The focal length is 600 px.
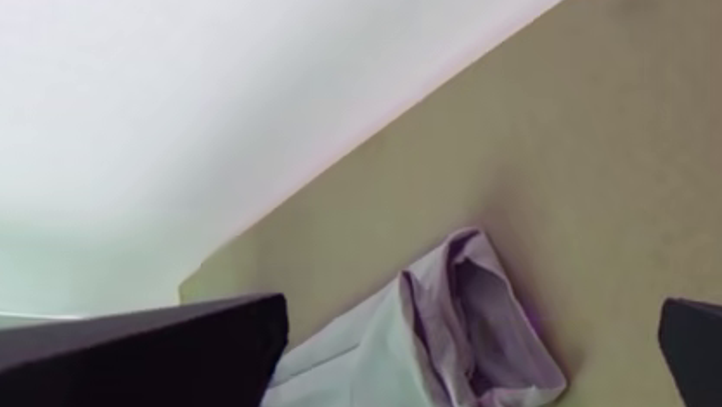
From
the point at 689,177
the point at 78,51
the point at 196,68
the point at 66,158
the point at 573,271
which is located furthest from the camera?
the point at 66,158

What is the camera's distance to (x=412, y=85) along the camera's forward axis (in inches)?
22.40

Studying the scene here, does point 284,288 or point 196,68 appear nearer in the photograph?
point 196,68

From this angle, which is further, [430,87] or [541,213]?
[430,87]

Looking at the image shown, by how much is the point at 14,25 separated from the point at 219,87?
207 mm

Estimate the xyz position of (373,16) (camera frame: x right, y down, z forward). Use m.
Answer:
(0.007, -0.157, 0.487)

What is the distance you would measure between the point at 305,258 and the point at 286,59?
0.857 ft

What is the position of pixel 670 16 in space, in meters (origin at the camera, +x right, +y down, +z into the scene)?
(0.212, -0.130, 0.359)

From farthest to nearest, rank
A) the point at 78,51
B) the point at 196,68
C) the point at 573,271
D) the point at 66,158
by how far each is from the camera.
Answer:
the point at 66,158 → the point at 196,68 → the point at 78,51 → the point at 573,271

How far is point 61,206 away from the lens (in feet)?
2.329

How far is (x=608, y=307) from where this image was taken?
38.7cm

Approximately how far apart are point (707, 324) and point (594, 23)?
38.4 cm

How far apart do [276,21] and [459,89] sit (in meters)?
0.174

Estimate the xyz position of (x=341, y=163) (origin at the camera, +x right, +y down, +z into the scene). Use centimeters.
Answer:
(-2.1, -4.4, 65.7)

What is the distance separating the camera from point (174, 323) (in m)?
0.078

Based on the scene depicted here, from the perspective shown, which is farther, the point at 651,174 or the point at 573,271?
the point at 573,271

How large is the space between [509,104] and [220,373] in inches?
16.80

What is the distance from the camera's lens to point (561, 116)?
43.2 cm

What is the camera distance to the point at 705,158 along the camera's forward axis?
1.103 feet

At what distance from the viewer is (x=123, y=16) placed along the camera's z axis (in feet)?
1.436

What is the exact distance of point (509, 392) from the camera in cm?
43.0

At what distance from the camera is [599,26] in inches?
16.05

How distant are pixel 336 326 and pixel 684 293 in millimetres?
372
